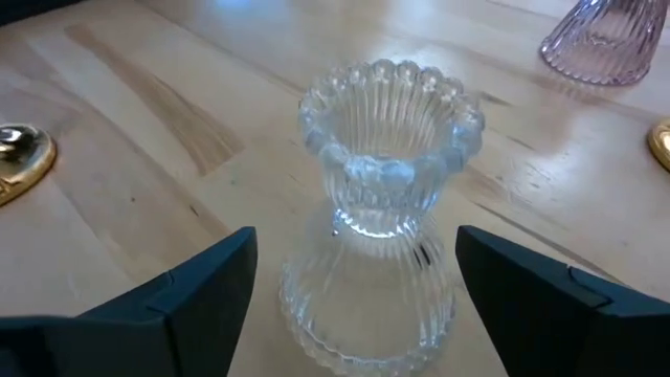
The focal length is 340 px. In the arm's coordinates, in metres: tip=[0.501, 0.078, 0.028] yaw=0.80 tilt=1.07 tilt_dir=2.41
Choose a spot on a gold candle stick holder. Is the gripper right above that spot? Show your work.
Gold candle stick holder: at (26, 142)
Spot straight below the gripper: (366, 289)
Error right in the picture ~ -0.178 m
Error up in the picture ~ 0.080 m
Picture right, in the arm's axes = (cos(yaw), sin(yaw)) = (cos(0.80), sin(0.80)) = (0.697, 0.717)
Picture up, in the arm's axes = (-sin(yaw), cos(yaw)) = (-0.717, 0.697)
Move = error right * picture right + error up * picture up = -0.178 * (0.697, 0.717) + 0.080 * (-0.717, 0.697) = (-0.181, -0.072) m
Target = tip + move = (0.501, 0.078) + (-0.181, -0.072) = (0.320, 0.006) m
Distance to move = sqrt((-0.181)**2 + (-0.072)**2) = 0.195 m
Lined up (within 0.02 m)? 0.195 >= 0.02, so no
